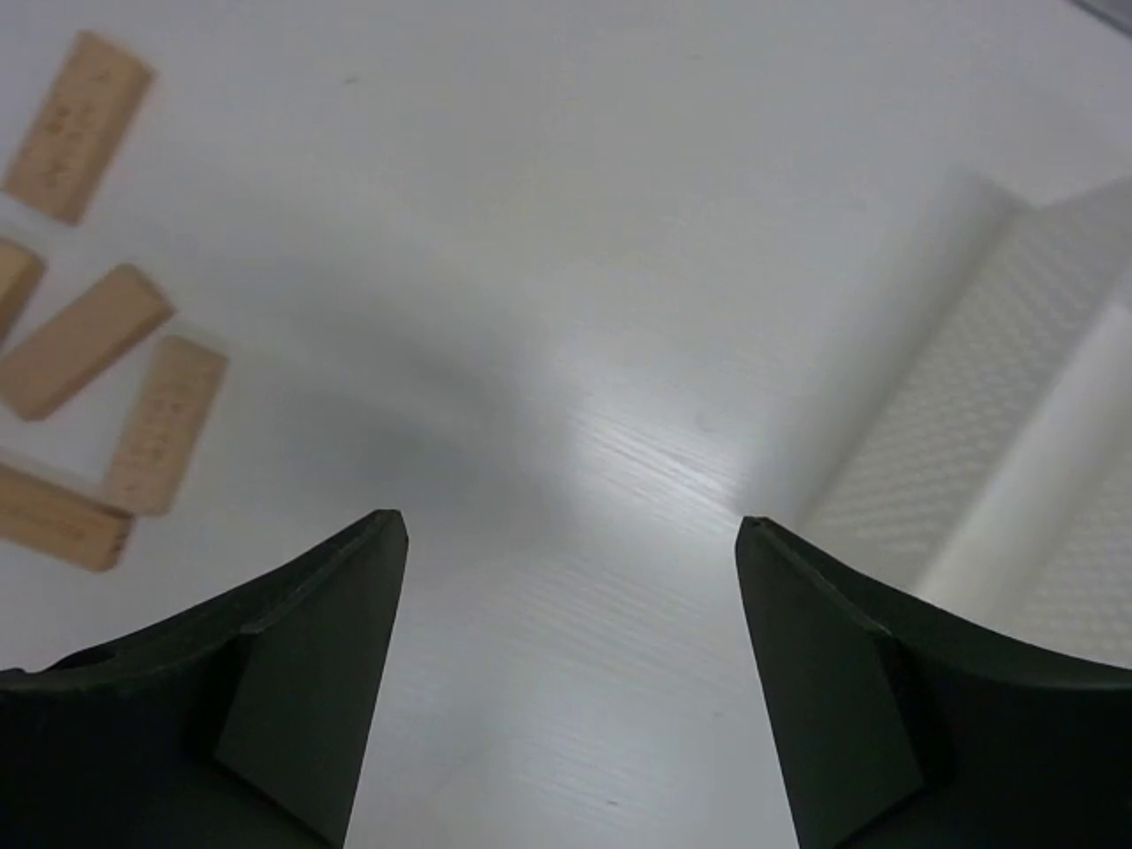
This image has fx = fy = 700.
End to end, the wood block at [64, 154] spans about 3 inches.
